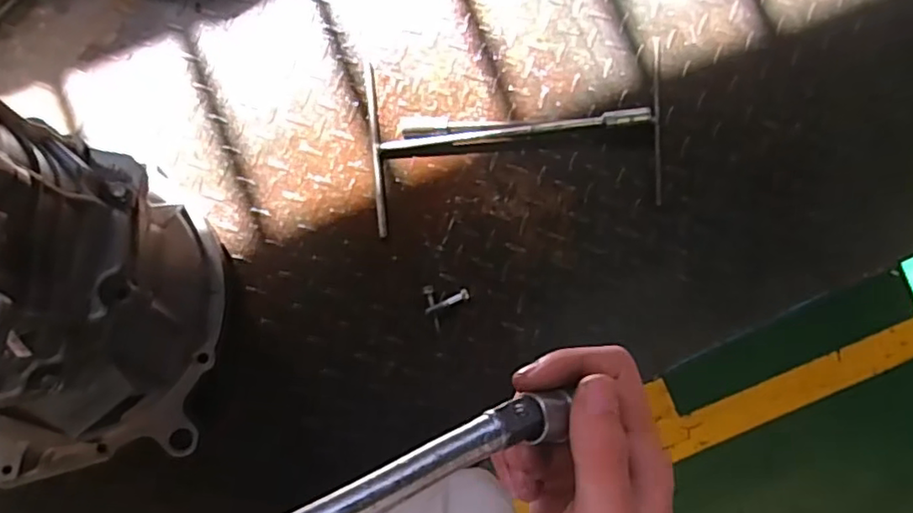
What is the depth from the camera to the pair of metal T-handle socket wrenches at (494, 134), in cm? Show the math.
Edge pixels: (370, 149), (660, 125)
Actual span across the view ≈ 31.4 cm
Span in the image = √((660 - 370)² + (149 - 125)²) = 291 px
Focal length ≈ 610 px
Depth = focal length × actual span / span in the image = 610 × 31.4 / 291 = 65.8 cm
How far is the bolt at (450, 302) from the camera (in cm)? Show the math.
Edge pixels: (425, 309), (469, 292)
Actual span across the view ≈ 5.2 cm
Span in the image = √((469 - 425)² + (309 - 292)²) = 47 px
Depth = focal length × actual span / span in the image = 610 × 5.2 / 47 = 67.5 cm
